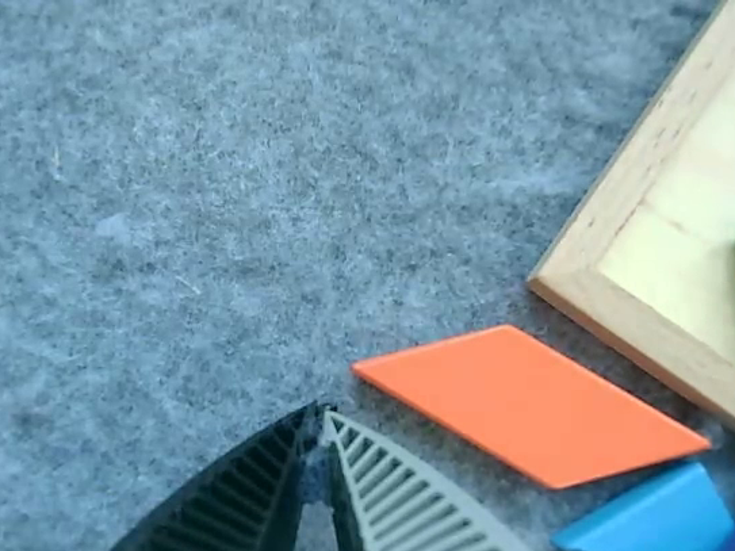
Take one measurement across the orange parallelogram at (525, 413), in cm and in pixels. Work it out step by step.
Real size: about 2.5 cm
Edge pixels: (500, 458), (561, 354)
Size in pixels = sqrt((561 - 500)^2 + (458 - 354)^2) = 121 px
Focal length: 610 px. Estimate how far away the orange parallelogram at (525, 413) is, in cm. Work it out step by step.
Distance from the camera = focal length * real size / size in pixels = 610 * 2.5 / 121 = 12.6 cm
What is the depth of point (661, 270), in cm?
13.3
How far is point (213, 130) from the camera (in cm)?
13.6
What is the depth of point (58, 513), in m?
0.129
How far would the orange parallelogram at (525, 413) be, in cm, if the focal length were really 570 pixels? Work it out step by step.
Distance from the camera = focal length * real size / size in pixels = 570 * 2.5 / 121 = 11.8 cm
